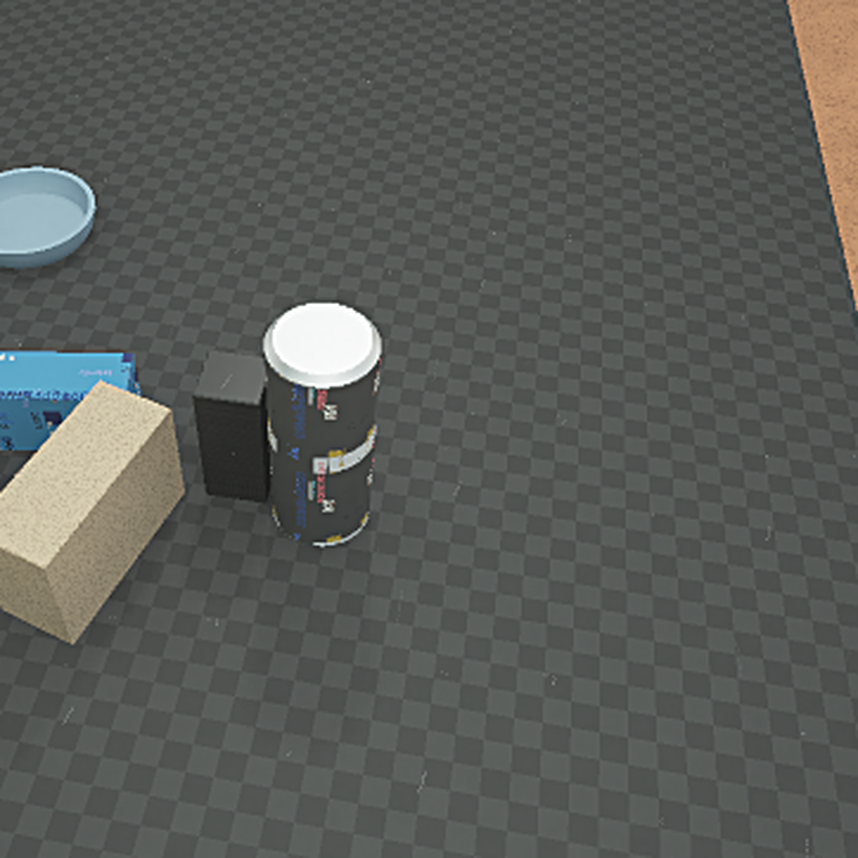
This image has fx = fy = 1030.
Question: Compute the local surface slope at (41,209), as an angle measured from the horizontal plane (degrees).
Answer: 0°

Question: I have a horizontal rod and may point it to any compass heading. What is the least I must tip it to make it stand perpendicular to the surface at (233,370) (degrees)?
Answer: 90°

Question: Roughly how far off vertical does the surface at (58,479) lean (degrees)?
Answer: 90°

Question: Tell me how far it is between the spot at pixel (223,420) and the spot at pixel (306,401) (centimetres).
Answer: 7 cm

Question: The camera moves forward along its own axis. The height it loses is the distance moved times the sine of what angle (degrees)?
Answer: 50°

